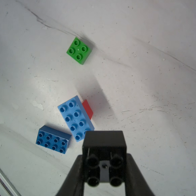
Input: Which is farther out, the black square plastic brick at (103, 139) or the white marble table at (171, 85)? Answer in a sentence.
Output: Of the two, the black square plastic brick at (103, 139) and the white marble table at (171, 85), the farther is the white marble table.
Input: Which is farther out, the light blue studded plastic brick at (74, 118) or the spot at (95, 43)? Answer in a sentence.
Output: Of the two, the light blue studded plastic brick at (74, 118) and the spot at (95, 43), the farther is the spot at (95, 43).
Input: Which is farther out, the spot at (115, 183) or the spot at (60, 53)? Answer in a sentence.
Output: Of the two, the spot at (115, 183) and the spot at (60, 53), the farther is the spot at (60, 53).
